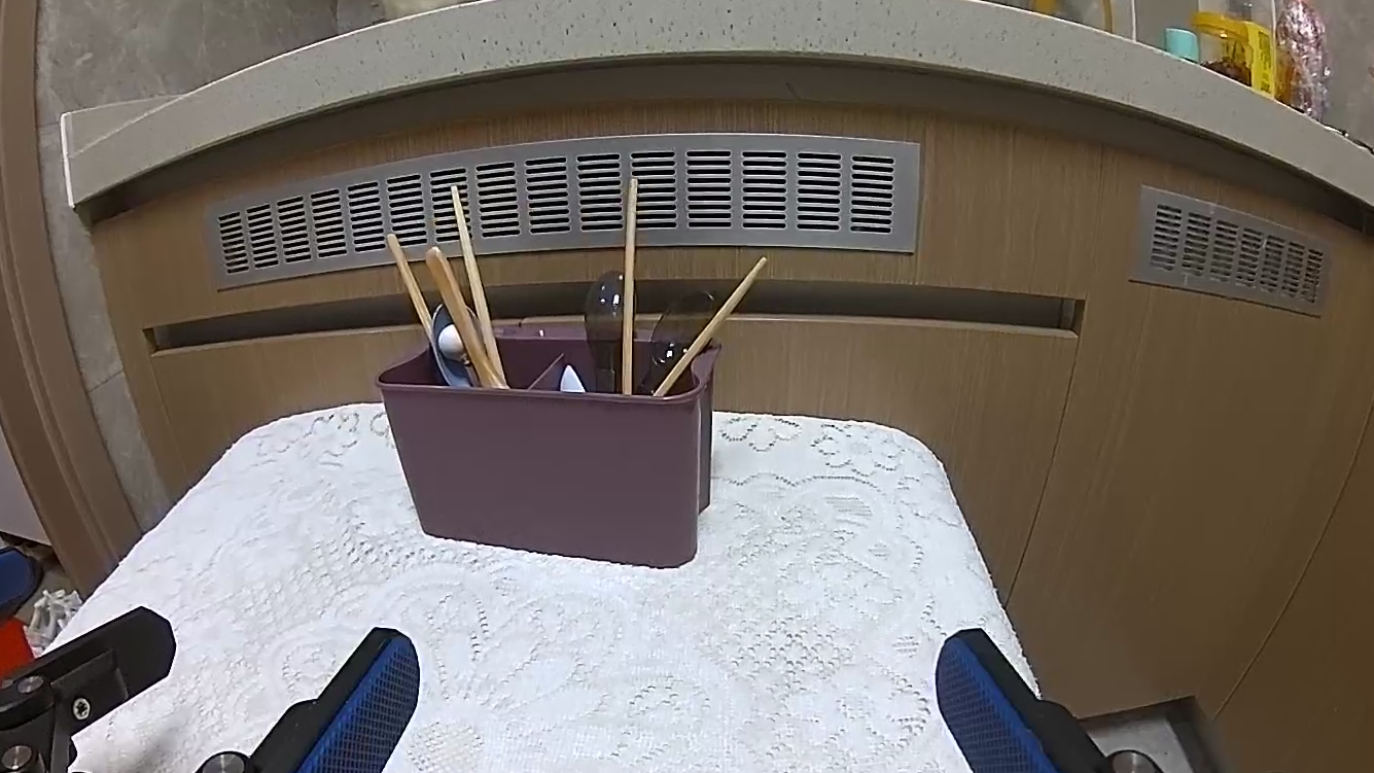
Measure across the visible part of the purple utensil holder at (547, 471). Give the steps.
True size ≈ 13.7 cm
Edge pixels: (528, 549), (559, 325)
Apparent size = sqrt((559 - 528)^2 + (549 - 325)^2) = 226 px
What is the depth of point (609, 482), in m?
0.33
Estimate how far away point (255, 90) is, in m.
0.35
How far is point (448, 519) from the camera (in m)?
0.36
